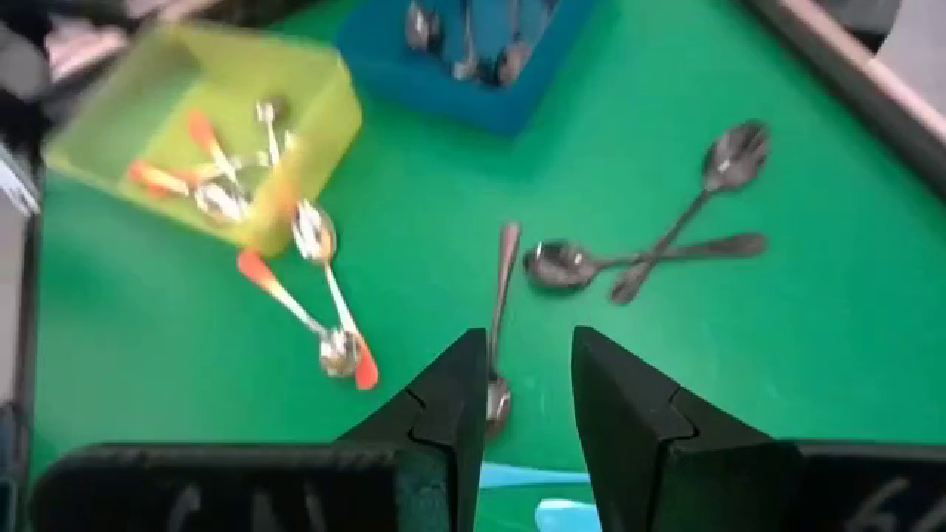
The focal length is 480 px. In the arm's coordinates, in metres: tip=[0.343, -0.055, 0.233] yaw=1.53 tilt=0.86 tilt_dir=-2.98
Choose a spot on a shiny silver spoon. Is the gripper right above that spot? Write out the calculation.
Shiny silver spoon: pixel (559, 265)
Going straight down, the gripper lands at: (574, 458)
Gap right in the picture ≈ 0.002 m
Gap up in the picture ≈ 0.131 m
Picture right, in the arm's axes = (cos(yaw), sin(yaw)) = (cos(1.53), sin(1.53)) = (0.041, 0.999)
Picture up, in the arm's axes = (-sin(yaw), cos(yaw)) = (-0.999, 0.041)
Move = gap right × picture right + gap up × picture up = 0.002 × (0.041, 0.999) + 0.131 × (-0.999, 0.041) = (-0.131, 0.007) m
Target = tip + move = (0.343, -0.055) + (-0.131, 0.007) = (0.212, -0.048) m
Distance to move = √((-0.131)² + 0.007²) = 0.131 m
Lined up (within 0.02 m)? 0.131 ≥ 0.02, so no
